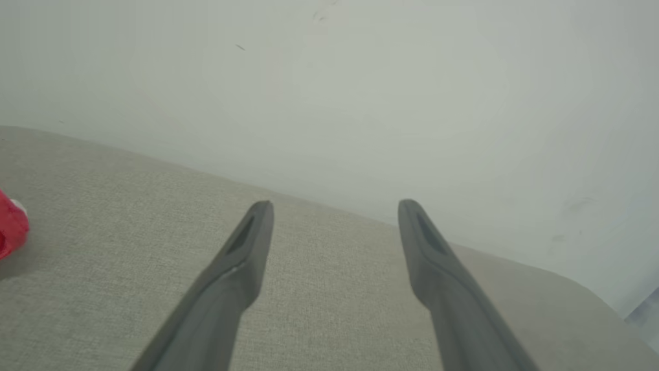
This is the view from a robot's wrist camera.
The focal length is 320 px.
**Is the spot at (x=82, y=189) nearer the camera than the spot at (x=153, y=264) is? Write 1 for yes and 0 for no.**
0

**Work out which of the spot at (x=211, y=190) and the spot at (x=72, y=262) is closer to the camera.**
The spot at (x=72, y=262).

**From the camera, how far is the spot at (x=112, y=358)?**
Roughly 206 millimeters.

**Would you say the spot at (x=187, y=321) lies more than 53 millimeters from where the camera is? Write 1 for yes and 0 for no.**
1

